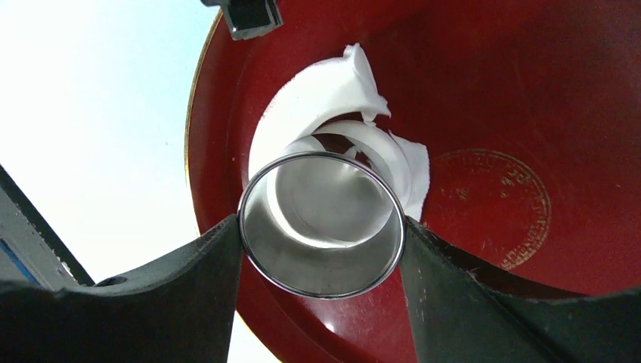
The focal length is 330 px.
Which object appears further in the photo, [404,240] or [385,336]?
[385,336]

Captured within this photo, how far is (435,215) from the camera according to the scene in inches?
6.64

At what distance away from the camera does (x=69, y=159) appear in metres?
0.247

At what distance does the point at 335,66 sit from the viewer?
0.472 ft

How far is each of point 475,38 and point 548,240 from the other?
0.102 m

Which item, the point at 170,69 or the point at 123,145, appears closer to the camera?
the point at 170,69

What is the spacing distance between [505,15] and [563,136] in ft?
0.187

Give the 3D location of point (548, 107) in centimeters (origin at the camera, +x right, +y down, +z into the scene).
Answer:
(9.6, -3.2, 13.7)

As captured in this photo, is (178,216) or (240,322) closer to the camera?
(178,216)

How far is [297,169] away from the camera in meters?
0.150

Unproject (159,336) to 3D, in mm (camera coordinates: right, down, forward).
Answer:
(-35, 33, 69)

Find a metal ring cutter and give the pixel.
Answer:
(320, 222)

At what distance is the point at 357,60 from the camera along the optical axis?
140mm

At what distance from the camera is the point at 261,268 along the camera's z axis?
0.143m

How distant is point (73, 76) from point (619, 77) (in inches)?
11.76

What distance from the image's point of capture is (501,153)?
0.488ft

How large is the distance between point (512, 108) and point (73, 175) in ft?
0.984

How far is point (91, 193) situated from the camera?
9.93 inches

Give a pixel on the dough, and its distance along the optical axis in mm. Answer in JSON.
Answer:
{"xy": [317, 91], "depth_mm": 151}
